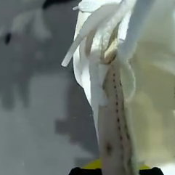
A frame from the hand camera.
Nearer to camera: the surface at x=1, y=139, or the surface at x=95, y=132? the surface at x=95, y=132
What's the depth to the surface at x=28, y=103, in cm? The surface at x=28, y=103 sits about 18.5 centimeters away.
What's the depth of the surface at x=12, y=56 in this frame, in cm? About 19.7 centimeters from the camera.
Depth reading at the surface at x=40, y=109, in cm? Depth: 18.1 centimeters.
